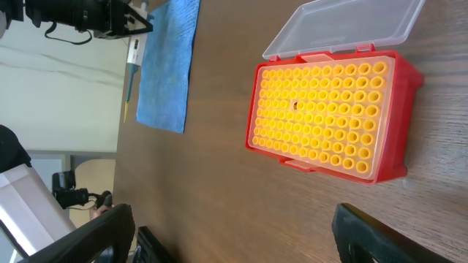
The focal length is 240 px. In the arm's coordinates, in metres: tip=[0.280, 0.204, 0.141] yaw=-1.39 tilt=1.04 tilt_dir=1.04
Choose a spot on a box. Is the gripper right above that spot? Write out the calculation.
Box: at (330, 116)
Spot straight below the gripper: (385, 187)
Error right in the image: about -0.014 m
Error up in the image: about 0.052 m
Image right, in the arm's axes = (cos(yaw), sin(yaw)) = (cos(-1.39), sin(-1.39)) = (0.180, -0.984)
Image up, in the arm's axes = (-sin(yaw), cos(yaw)) = (0.984, 0.180)
Move = error right * image right + error up * image up = -0.014 * (0.180, -0.984) + 0.052 * (0.984, 0.180) = (0.049, 0.023) m
New position = tip + move = (0.280, 0.204) + (0.049, 0.023) = (0.329, 0.227) m
Distance to move = sqrt(0.049^2 + 0.023^2) = 0.054 m
Lined up (within 0.02 m)? 0.054 >= 0.02, so no
